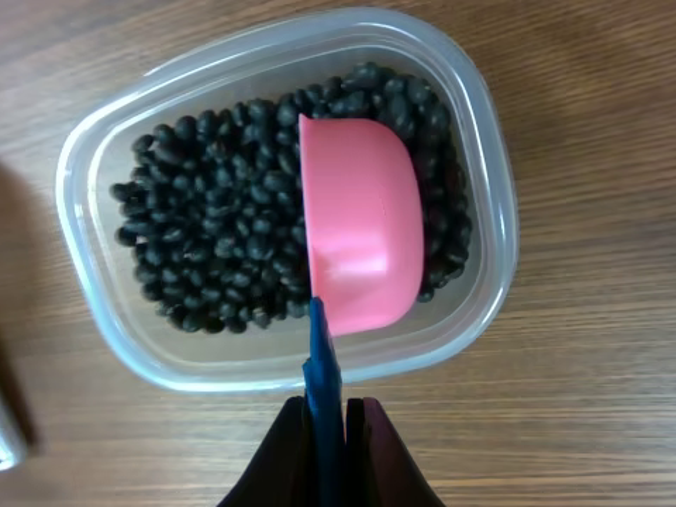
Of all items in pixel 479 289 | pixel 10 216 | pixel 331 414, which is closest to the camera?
pixel 331 414

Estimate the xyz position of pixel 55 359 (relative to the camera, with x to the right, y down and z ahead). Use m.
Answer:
(-0.183, 0.069, 0.293)

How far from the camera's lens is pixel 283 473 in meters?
0.06

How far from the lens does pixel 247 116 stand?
0.577 ft

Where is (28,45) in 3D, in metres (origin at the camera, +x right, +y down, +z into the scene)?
(-0.168, -0.113, 0.244)

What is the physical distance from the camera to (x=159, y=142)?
17.9 cm

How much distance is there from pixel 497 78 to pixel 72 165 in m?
0.17

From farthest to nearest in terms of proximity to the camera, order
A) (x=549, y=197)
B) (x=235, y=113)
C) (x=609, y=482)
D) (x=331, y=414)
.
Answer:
(x=609, y=482) → (x=549, y=197) → (x=235, y=113) → (x=331, y=414)

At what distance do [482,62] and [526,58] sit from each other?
0.02 m

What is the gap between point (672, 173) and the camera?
183 mm

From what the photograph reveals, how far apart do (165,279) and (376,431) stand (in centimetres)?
14.3

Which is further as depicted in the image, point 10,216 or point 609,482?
point 10,216

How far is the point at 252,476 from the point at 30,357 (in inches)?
12.05

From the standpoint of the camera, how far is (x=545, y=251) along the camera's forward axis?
20.3 centimetres

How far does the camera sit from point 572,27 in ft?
0.59

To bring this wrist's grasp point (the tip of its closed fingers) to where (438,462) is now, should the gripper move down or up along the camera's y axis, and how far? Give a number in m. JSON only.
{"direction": "down", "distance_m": 0.076}

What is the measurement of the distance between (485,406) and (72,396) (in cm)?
25.8

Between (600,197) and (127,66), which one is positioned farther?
(127,66)

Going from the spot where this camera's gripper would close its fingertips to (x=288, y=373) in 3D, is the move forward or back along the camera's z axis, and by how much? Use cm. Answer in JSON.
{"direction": "forward", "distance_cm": 7.3}

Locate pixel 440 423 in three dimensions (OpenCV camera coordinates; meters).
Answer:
(0.053, 0.088, 0.235)

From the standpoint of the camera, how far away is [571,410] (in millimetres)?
217

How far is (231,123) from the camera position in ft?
0.58

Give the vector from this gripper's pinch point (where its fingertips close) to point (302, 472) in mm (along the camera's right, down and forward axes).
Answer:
(-5, -2, -26)

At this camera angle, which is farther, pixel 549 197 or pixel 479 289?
pixel 549 197

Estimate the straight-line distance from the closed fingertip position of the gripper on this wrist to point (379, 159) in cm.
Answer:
7.9

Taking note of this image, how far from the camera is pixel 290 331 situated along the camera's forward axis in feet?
0.67

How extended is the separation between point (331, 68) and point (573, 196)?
0.12 meters
